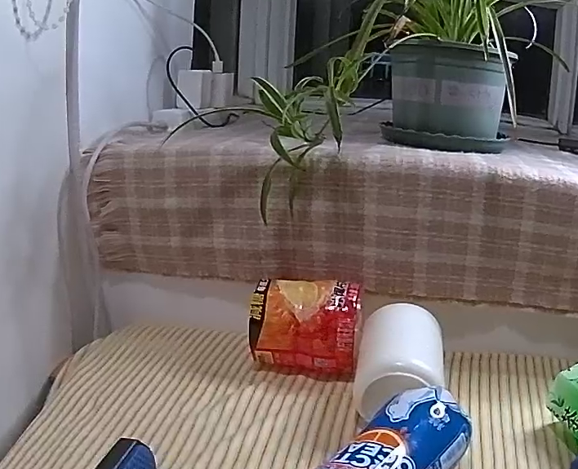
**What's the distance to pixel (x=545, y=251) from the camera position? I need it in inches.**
16.9in

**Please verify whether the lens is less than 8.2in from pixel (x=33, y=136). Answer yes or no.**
no

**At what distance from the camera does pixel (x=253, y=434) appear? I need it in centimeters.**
37.1cm

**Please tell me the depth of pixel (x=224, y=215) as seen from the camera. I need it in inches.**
19.3in

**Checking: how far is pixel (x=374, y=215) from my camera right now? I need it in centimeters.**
45.9cm

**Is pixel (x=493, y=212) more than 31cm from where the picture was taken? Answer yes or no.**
yes

